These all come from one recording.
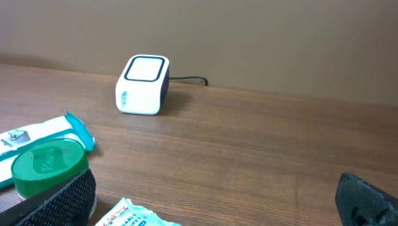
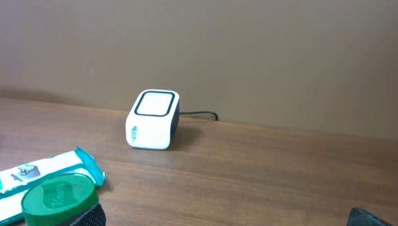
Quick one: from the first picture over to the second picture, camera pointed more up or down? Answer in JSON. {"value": "up"}
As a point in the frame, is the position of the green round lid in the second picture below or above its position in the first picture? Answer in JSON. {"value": "below"}
